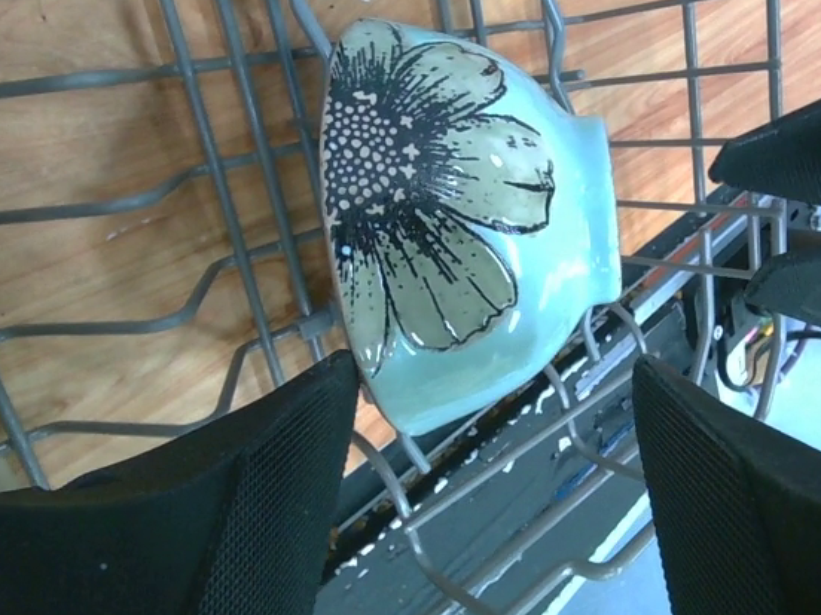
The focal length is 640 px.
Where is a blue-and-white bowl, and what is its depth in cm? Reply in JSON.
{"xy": [472, 232], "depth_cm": 14.1}
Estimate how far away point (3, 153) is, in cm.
16.0
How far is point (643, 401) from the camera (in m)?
0.13
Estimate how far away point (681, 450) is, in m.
0.10
